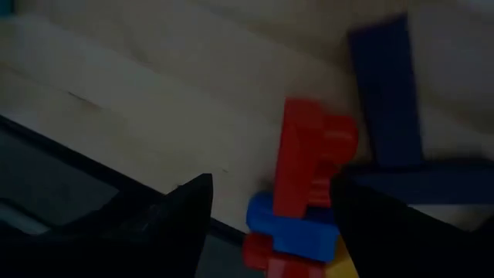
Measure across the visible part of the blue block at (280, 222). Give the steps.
Actual size ≈ 6.0 cm
Endpoints: (246, 213), (337, 239)
Size in pixels = sqrt((337 - 246)^2 + (239 - 213)^2) = 95 px
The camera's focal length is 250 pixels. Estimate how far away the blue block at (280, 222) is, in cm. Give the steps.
Distance = focal length * actual size / size in pixels = 250 * 6.0 / 95 = 15.8 cm
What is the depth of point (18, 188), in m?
0.264
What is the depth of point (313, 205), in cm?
14.6
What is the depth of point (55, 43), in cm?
17.2
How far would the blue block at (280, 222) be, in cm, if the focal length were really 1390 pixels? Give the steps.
Distance = focal length * actual size / size in pixels = 1390 * 6.0 / 95 = 87.8 cm
